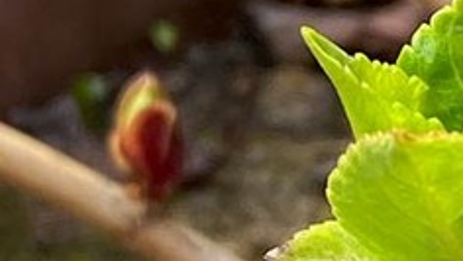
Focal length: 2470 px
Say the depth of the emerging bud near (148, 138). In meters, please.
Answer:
0.377 meters
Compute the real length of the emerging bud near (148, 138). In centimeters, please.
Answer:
1.9 centimeters
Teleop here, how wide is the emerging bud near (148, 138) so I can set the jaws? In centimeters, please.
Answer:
1.1 centimeters
